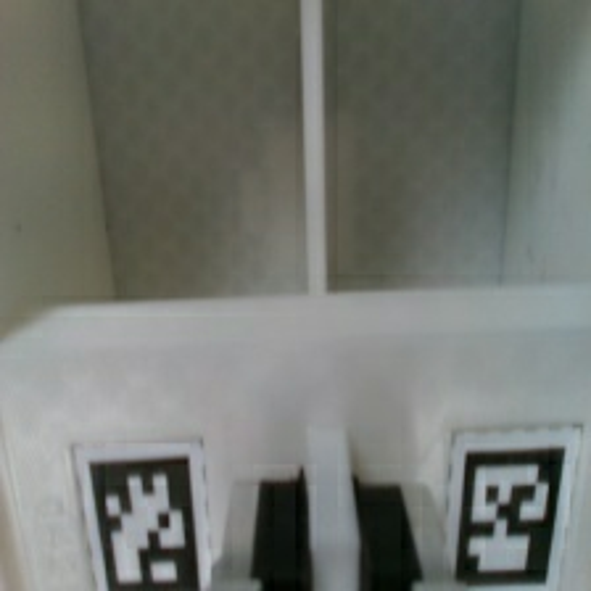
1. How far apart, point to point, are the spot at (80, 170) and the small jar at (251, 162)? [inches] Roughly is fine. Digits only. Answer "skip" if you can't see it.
skip
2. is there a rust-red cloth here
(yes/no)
No
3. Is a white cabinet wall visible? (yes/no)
Yes
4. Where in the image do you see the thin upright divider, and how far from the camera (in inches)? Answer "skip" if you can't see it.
(315, 146), 3 in
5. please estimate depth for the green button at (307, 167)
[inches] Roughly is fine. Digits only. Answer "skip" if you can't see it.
skip
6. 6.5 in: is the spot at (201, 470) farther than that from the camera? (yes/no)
No
